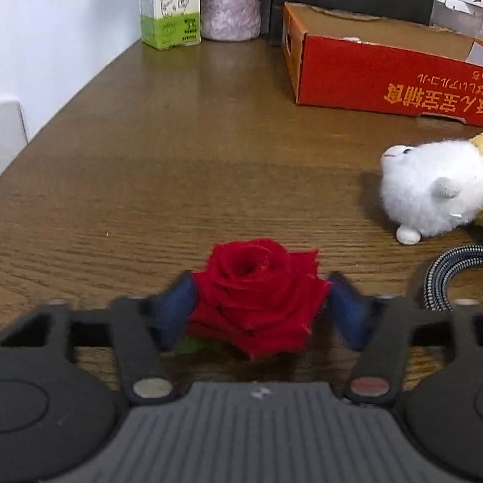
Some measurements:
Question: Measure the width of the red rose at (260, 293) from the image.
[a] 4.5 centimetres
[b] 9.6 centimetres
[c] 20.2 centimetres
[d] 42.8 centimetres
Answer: [a] 4.5 centimetres

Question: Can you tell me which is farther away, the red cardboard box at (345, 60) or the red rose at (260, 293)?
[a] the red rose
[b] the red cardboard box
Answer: [b] the red cardboard box

